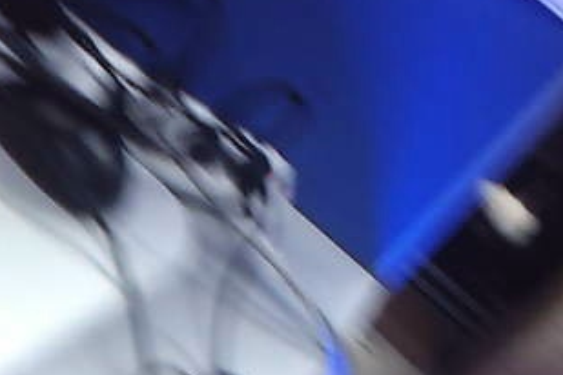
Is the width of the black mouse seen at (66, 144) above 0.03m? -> yes
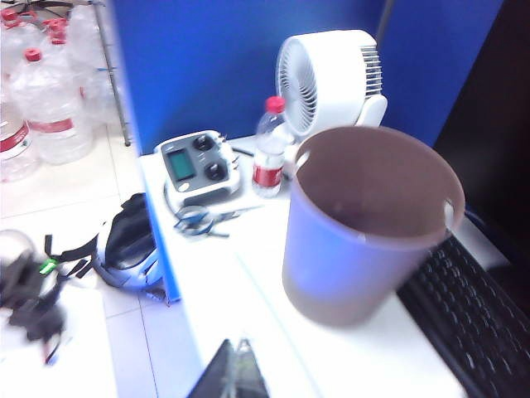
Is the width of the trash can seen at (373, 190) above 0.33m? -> no
